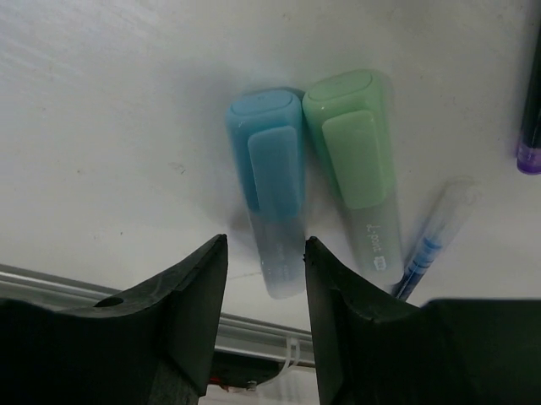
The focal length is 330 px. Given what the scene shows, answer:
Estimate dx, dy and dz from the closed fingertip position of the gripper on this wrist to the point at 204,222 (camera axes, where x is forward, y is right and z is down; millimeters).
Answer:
(2, -28, -9)

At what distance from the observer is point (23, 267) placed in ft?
0.60

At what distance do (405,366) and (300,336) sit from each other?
0.26m

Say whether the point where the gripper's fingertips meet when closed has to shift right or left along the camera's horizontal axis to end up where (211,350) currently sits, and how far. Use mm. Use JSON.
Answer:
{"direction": "left", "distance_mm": 18}

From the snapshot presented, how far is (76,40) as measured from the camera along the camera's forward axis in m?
0.09

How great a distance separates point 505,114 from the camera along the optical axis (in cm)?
10.8

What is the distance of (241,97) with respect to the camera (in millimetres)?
103

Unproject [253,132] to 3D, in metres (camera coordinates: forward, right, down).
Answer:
(0.097, -0.007, -0.020)

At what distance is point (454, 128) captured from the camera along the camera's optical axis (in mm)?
112

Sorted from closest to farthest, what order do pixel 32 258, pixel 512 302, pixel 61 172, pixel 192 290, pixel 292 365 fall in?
pixel 512 302 < pixel 192 290 < pixel 61 172 < pixel 32 258 < pixel 292 365

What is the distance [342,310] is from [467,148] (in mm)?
85

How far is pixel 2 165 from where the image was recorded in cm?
12.5

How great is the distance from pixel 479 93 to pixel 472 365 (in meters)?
0.10

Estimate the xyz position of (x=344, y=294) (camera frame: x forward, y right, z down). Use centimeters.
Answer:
(8.3, 1.7, 2.3)

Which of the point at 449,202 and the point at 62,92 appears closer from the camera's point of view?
the point at 62,92

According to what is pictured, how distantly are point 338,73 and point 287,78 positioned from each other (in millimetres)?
15

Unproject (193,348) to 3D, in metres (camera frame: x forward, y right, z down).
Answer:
(0.094, -0.024, 0.043)

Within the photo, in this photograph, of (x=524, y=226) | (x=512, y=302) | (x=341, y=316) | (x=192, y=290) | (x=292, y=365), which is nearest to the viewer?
(x=512, y=302)

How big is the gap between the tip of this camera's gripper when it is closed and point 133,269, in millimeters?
84

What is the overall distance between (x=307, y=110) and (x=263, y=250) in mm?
67

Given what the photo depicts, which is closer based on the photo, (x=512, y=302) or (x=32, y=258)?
(x=512, y=302)

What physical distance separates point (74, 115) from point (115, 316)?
81 mm

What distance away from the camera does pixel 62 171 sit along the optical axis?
12.7cm

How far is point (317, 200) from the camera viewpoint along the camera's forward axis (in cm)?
14.0

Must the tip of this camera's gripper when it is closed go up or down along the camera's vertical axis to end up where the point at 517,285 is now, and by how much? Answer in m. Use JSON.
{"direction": "down", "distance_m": 0.033}

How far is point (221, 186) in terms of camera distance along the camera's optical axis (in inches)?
5.25

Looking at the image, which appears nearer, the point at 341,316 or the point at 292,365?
the point at 341,316
